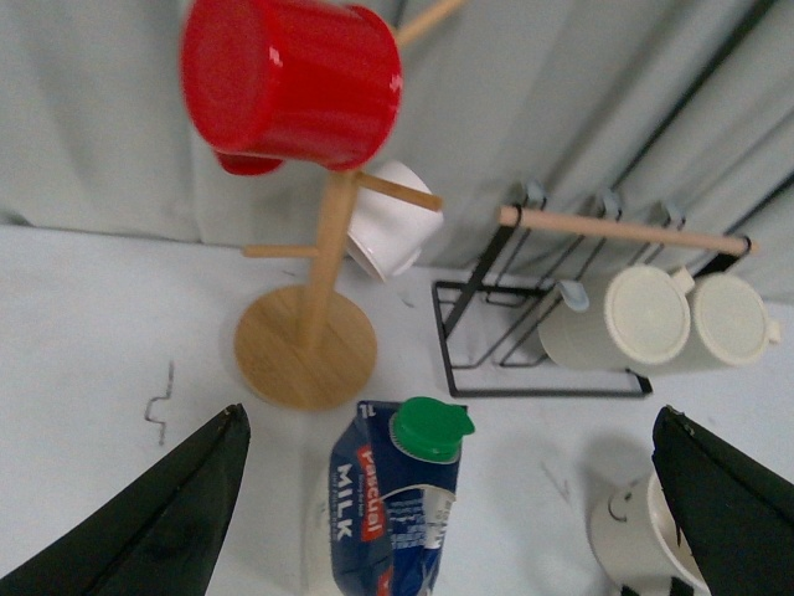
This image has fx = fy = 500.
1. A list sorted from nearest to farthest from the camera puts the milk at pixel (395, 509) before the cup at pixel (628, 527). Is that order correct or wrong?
Correct
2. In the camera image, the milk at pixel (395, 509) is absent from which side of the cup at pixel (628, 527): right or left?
Right
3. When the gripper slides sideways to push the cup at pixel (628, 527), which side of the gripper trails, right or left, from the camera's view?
Left
